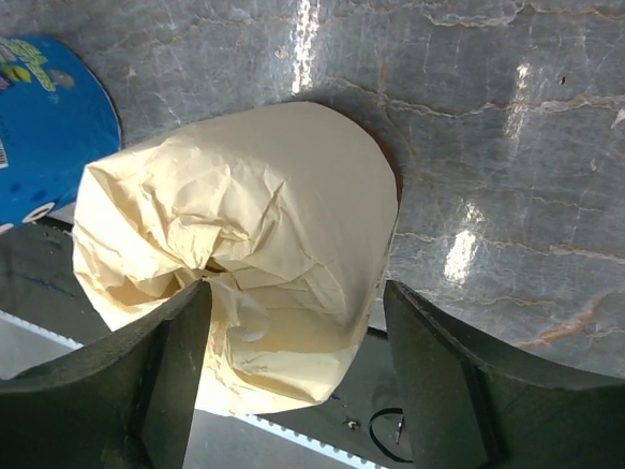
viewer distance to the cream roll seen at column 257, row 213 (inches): 4.9
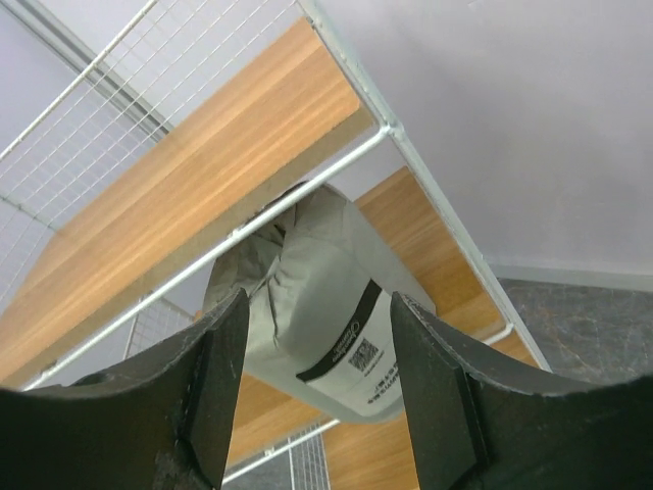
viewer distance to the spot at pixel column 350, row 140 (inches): 5.6
